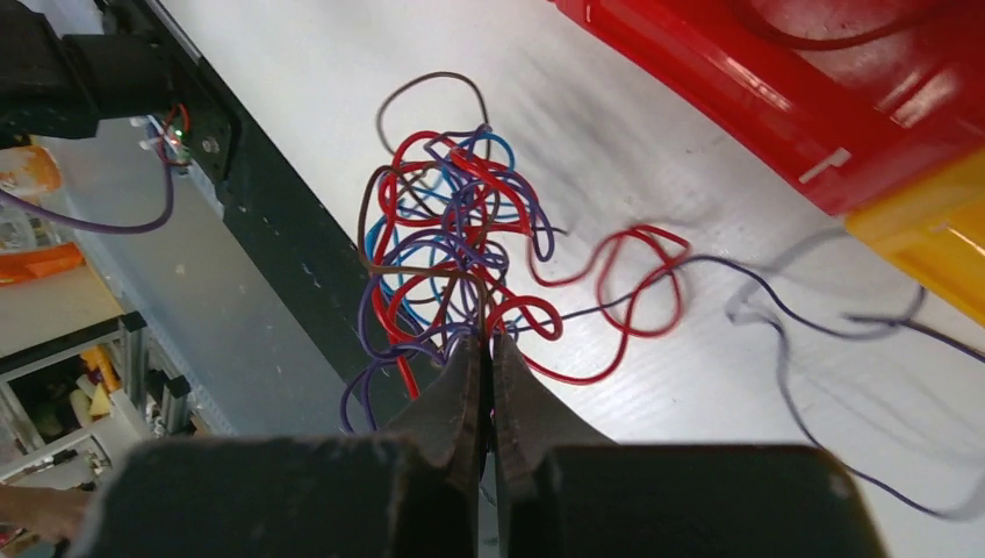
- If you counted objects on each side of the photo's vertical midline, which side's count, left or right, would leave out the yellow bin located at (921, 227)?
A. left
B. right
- A.
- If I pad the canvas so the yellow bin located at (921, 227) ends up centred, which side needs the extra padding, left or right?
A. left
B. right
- B.
